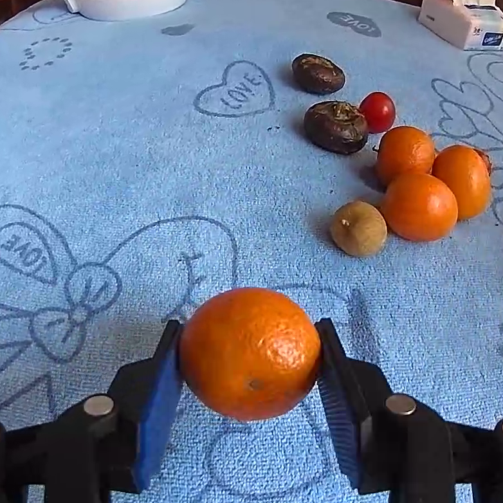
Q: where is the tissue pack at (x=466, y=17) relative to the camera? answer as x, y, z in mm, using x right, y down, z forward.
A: [273, -266, 391]
